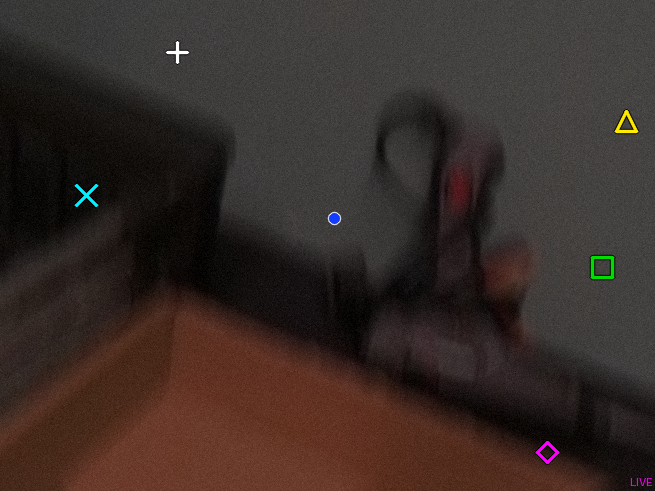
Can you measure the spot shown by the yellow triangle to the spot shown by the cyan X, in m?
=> 0.205
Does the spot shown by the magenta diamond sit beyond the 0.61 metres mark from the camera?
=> No.
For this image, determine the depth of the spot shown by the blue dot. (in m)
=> 0.421
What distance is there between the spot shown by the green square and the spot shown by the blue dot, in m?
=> 0.123
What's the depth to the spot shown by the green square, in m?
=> 0.372
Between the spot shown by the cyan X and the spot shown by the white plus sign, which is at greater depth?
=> spot shown by the white plus sign
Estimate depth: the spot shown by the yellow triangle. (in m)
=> 0.345
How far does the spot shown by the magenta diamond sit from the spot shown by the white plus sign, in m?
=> 0.240
